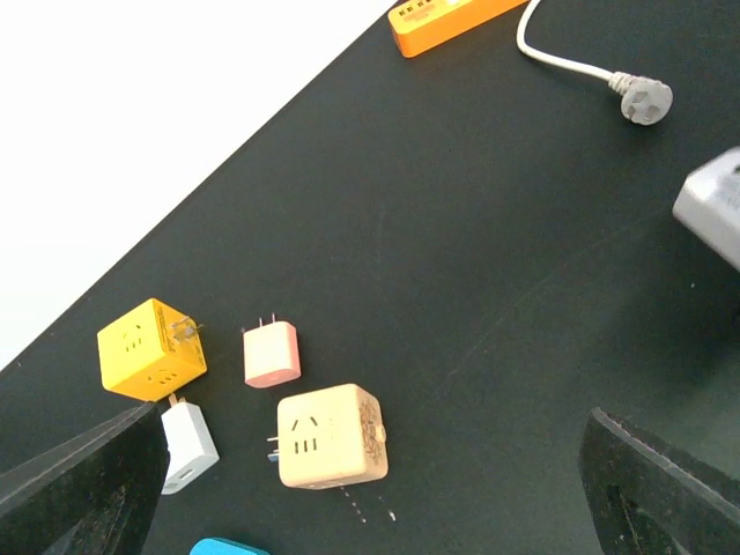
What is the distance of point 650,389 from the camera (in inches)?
11.32

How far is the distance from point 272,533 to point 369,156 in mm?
342

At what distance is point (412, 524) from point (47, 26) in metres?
0.482

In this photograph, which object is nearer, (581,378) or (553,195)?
(581,378)

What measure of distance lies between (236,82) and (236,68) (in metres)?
0.015

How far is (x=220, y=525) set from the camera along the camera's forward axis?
34.1 centimetres

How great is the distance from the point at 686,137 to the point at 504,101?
15.5 cm

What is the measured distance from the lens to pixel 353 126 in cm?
48.4

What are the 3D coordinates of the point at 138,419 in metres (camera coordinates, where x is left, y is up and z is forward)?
(0.045, -0.027, 0.087)

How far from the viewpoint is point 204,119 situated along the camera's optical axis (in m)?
0.502

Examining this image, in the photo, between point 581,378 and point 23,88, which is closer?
point 581,378

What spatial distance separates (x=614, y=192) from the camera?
35.4cm

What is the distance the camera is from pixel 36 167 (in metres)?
0.424

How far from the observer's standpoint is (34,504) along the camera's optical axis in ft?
0.199

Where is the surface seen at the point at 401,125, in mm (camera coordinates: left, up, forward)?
(-31, 158, 462)

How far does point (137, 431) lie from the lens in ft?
0.277

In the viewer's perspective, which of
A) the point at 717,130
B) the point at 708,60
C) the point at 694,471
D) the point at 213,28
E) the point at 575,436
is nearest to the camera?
the point at 694,471

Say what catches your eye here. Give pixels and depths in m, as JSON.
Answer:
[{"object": "yellow cube", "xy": [152, 347], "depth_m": 0.362}]
